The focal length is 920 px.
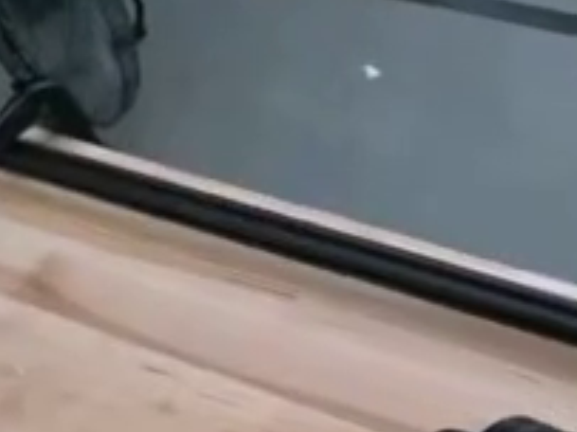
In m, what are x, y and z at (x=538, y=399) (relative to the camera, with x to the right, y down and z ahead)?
(0.149, 0.108, 0.526)

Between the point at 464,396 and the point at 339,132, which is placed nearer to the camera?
the point at 464,396

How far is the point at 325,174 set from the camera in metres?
1.876

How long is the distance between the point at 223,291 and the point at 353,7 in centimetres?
169.4

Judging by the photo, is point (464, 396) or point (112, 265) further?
point (112, 265)

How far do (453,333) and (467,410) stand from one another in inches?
2.18

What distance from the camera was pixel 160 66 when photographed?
2.191m

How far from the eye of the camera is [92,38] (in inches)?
77.85

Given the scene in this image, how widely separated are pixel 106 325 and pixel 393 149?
4.358 feet

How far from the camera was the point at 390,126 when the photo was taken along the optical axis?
6.352ft

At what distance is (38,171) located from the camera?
72.0 centimetres

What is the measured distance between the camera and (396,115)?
6.427 feet

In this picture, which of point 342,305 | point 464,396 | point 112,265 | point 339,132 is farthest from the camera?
point 339,132

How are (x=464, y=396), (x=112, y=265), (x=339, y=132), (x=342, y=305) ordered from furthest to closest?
(x=339, y=132), (x=112, y=265), (x=342, y=305), (x=464, y=396)

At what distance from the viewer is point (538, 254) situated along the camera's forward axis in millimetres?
1650

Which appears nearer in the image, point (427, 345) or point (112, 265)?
point (427, 345)

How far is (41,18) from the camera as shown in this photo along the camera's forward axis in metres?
1.837

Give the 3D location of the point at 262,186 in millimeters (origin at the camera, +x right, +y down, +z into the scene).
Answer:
(-44, -55, 1888)

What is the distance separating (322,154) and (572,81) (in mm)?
553

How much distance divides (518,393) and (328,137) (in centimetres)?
144.3

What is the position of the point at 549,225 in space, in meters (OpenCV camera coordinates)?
(0.492, 0.018, 1.691)

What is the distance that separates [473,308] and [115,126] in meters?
1.588

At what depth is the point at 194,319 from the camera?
612mm
